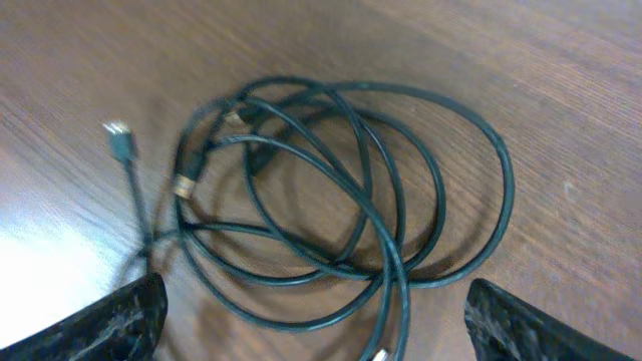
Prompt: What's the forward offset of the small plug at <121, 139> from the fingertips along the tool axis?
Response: It's 14.3 cm.

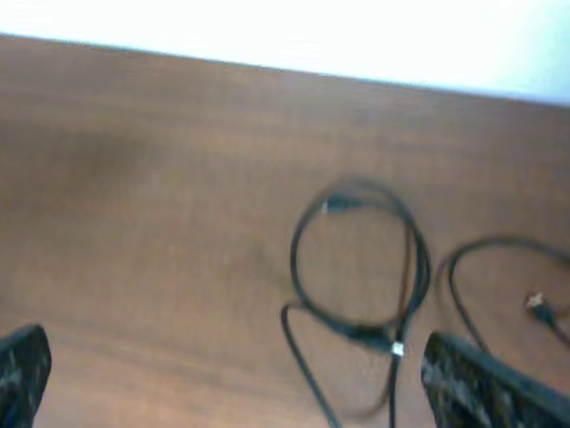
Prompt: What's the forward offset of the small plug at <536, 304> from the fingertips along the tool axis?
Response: It's 25.0 cm.

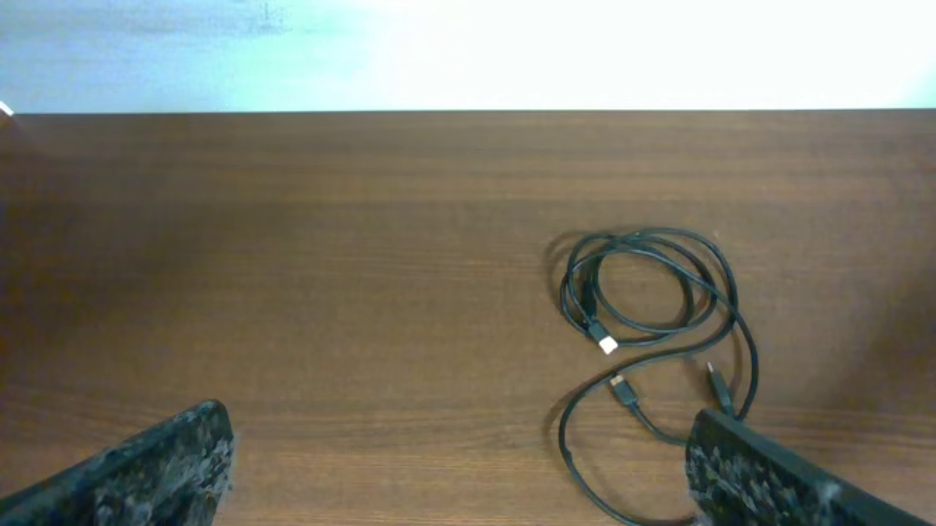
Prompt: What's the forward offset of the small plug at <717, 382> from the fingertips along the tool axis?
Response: It's 27.9 cm.

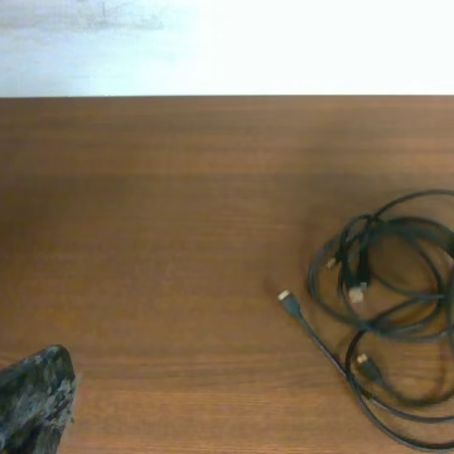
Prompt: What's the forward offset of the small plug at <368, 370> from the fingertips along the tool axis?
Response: It's 24.9 cm.

